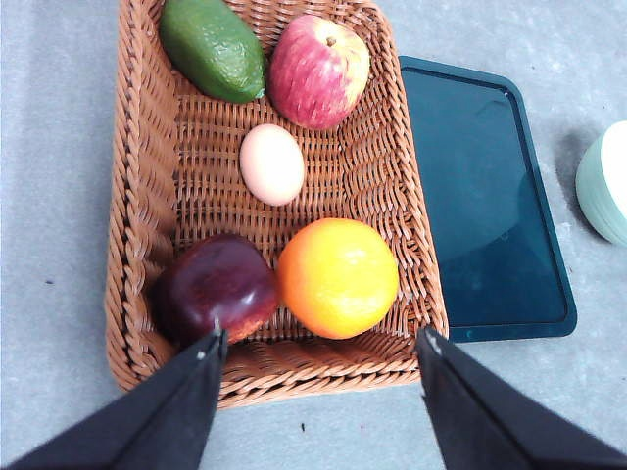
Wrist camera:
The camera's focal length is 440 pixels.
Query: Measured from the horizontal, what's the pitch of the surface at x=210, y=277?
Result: 11°.
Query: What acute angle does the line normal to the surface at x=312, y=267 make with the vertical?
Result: 33°.
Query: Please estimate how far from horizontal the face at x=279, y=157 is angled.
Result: 8°.
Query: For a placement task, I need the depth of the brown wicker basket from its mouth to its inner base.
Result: 0.055 meters.
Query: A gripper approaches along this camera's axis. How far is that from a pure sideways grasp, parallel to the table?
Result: 63°.
